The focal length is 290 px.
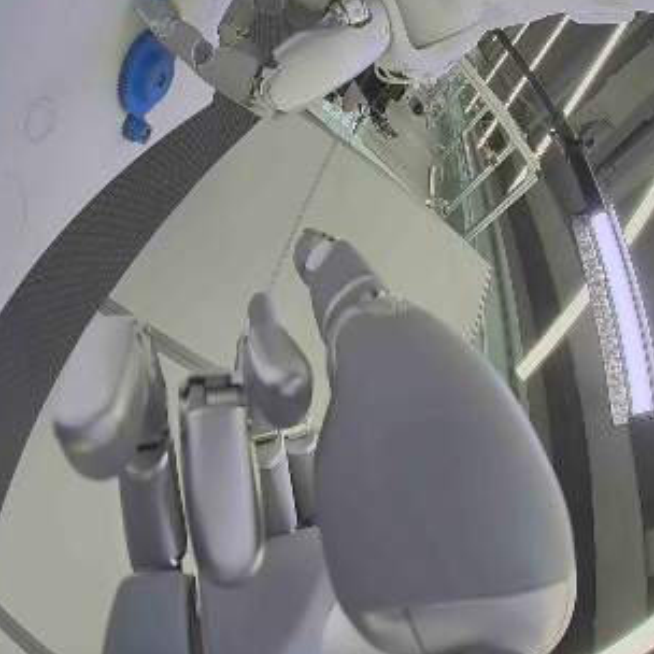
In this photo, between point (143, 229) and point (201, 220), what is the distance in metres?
0.49

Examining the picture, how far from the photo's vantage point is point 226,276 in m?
0.80

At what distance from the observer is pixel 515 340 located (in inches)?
66.48

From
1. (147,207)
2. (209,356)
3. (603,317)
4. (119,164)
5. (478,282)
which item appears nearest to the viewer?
(119,164)

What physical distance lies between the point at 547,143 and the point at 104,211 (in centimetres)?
293.9

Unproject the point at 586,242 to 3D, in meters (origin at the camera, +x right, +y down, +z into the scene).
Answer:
(0.523, -0.150, 0.436)

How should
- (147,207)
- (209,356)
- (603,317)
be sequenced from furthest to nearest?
(209,356)
(603,317)
(147,207)

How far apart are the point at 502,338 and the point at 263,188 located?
1737 millimetres

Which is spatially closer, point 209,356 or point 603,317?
point 603,317

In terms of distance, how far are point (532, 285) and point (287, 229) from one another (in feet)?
6.37

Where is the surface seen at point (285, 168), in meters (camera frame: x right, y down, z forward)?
(-0.130, -0.386, 0.837)

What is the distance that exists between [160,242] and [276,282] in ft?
1.16

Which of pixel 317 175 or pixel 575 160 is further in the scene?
pixel 317 175

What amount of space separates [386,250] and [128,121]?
840 millimetres

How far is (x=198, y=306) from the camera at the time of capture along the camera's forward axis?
78.0 cm

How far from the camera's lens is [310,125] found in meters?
0.85

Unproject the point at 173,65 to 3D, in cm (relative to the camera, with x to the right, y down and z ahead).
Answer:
(-12.7, -17.2, 18.5)

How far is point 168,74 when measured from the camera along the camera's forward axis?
0.19 metres

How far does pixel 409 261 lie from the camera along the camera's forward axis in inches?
38.22

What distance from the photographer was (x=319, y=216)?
878mm

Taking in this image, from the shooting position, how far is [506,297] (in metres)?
1.79

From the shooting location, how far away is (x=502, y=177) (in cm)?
214.9

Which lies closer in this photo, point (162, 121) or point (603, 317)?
point (162, 121)
